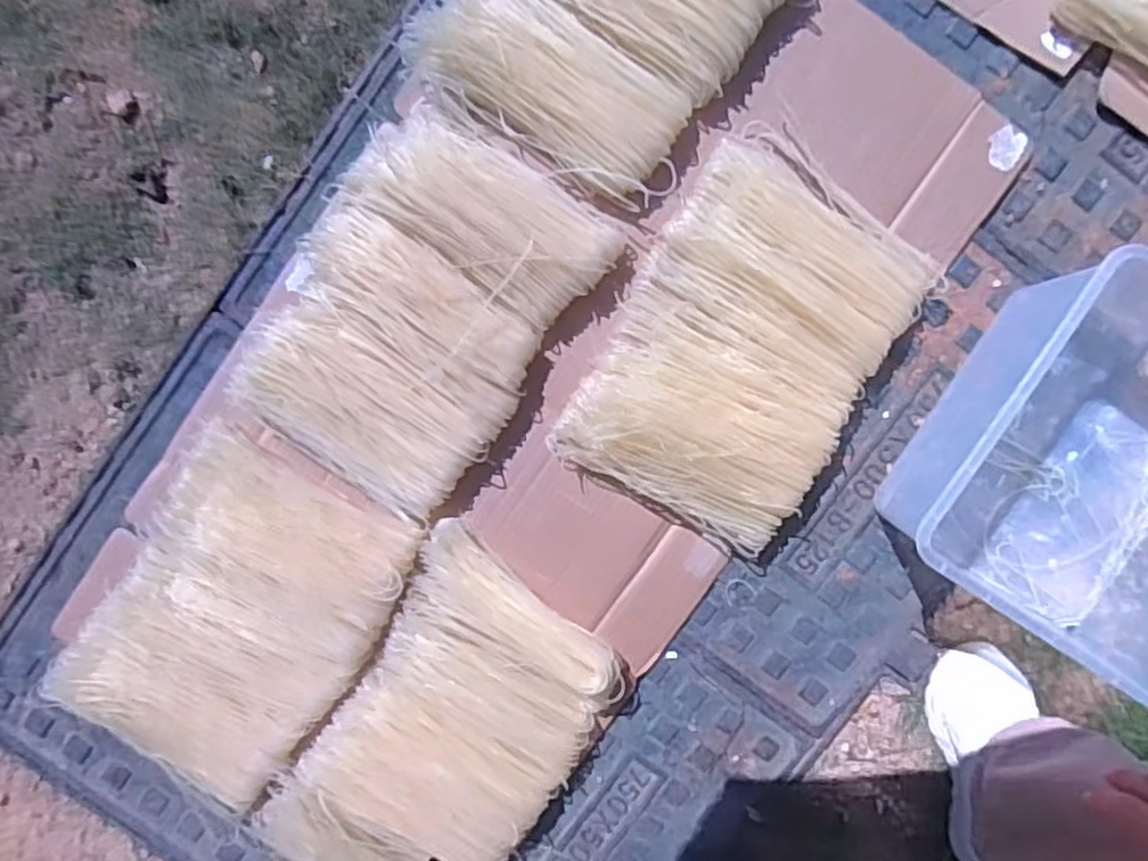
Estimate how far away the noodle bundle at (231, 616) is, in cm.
72.1
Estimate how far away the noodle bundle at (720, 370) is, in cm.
70.6
